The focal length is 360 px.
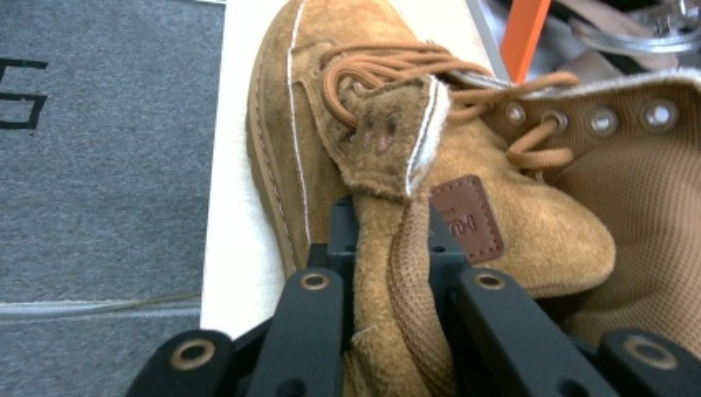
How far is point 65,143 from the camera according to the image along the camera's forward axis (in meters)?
0.83

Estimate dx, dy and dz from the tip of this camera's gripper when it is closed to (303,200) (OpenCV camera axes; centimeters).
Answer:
(-2.9, -0.7, 3.3)

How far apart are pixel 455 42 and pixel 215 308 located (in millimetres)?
273

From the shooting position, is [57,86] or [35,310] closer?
[35,310]

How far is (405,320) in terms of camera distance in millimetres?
70

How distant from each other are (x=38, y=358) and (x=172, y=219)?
34.0cm

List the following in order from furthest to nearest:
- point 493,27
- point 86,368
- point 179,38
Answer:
point 179,38
point 86,368
point 493,27

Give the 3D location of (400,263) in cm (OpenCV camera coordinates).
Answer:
(1.1, 1.4, 7.7)

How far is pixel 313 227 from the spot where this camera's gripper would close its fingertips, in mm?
34

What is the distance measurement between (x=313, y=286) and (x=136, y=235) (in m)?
0.85

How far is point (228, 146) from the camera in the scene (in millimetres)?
218

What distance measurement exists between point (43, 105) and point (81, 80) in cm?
10.4

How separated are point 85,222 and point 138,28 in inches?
22.32

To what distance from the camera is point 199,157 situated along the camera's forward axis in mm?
885

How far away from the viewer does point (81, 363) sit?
67.2cm

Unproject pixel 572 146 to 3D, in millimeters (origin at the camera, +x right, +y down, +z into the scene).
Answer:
(79, -19, 127)

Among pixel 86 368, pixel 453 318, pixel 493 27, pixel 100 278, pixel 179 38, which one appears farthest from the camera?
pixel 179 38

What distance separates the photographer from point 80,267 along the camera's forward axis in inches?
28.94

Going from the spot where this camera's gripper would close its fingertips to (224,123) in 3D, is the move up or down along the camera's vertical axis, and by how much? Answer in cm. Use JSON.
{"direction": "up", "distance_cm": 5.5}

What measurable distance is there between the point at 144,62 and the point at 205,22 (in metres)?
0.22

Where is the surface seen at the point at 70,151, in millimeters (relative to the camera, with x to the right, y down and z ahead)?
(-648, -110, 824)

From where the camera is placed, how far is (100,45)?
944 millimetres

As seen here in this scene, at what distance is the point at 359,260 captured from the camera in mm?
80

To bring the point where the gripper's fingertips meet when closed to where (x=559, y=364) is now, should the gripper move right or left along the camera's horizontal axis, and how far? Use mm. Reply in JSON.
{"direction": "right", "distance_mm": 20}

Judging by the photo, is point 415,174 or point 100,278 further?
point 100,278

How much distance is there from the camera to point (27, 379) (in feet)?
2.12

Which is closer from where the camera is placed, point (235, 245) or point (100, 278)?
point (235, 245)
